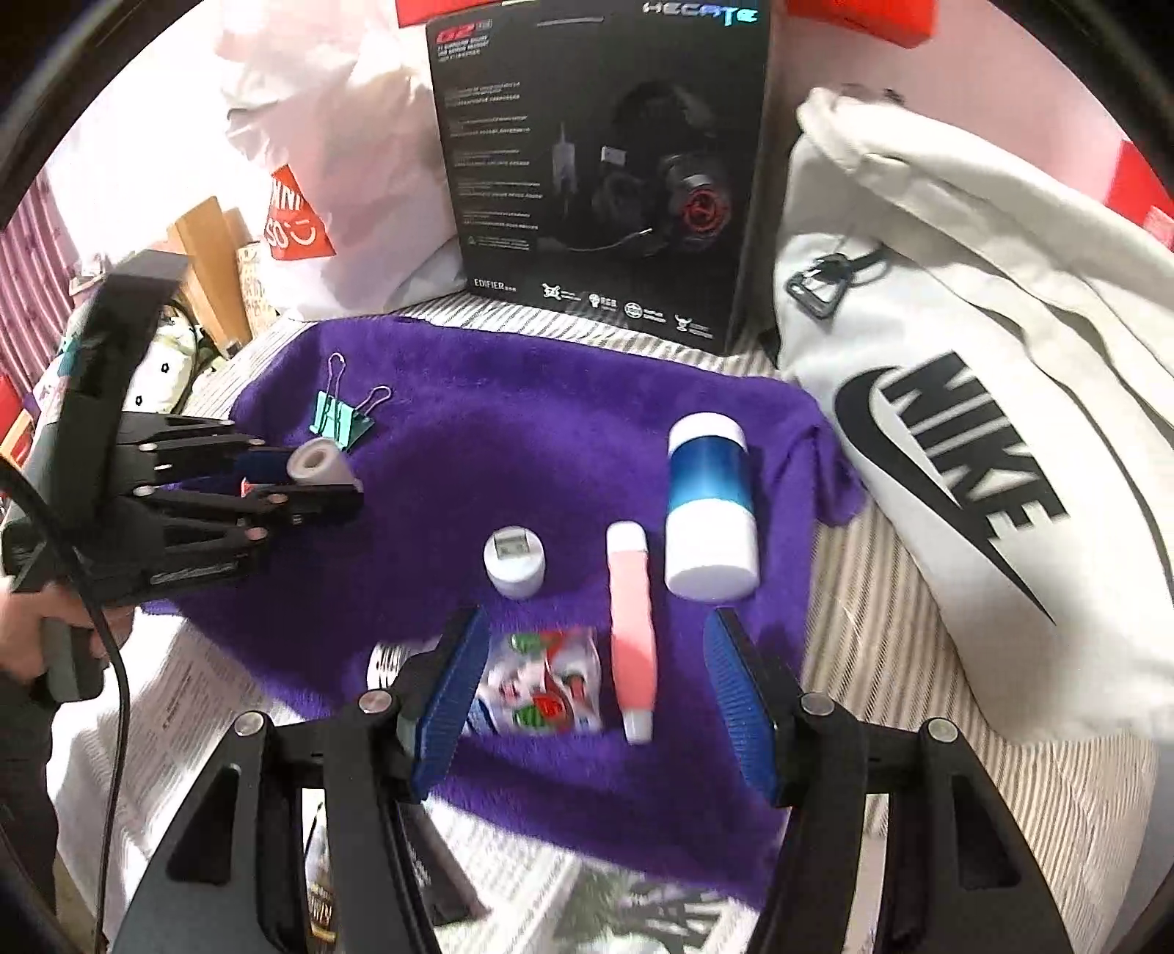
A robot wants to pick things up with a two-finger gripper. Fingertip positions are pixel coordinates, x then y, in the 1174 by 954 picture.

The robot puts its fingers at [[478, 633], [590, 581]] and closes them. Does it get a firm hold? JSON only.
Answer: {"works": false, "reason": "slips"}

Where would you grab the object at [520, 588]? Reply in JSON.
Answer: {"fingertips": [[468, 579], [573, 571]]}

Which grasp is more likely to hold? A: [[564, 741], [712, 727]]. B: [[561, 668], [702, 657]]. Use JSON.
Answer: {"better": "B", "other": "off_balance"}

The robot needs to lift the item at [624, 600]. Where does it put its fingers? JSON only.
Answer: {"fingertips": [[583, 649], [680, 651]]}

